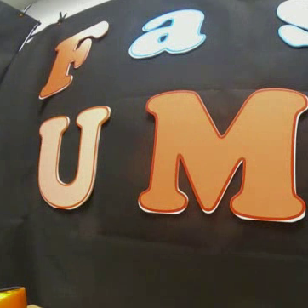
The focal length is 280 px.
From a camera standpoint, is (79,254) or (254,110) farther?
(79,254)

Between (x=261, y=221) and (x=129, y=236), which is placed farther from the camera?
(x=129, y=236)

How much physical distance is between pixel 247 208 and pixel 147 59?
518 millimetres

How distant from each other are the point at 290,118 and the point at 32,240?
32.55 inches

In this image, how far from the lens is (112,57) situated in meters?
0.798

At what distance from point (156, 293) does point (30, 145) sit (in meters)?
0.668

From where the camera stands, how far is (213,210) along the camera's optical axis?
1.731 ft

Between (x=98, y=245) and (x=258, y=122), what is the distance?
50.7 centimetres

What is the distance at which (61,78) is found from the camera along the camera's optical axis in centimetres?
90.0

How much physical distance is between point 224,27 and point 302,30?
196 mm

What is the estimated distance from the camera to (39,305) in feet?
2.460

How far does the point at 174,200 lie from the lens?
573mm

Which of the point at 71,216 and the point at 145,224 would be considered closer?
the point at 145,224

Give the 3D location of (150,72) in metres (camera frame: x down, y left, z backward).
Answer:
(-0.244, 0.020, -0.699)

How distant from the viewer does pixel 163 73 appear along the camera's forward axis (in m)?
0.677

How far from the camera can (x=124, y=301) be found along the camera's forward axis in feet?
1.966

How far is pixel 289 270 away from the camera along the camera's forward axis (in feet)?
1.426

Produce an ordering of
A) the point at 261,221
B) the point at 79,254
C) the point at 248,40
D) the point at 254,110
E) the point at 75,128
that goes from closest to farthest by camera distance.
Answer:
the point at 261,221 → the point at 254,110 → the point at 248,40 → the point at 79,254 → the point at 75,128

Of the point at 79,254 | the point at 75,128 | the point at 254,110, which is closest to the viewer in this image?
the point at 254,110

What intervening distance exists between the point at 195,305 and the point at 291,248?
0.864 feet

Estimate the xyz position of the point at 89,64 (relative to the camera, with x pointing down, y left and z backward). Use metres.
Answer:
(-0.334, 0.225, -0.839)

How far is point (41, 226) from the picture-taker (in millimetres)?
781

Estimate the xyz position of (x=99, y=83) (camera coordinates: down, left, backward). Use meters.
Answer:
(-0.239, 0.169, -0.782)
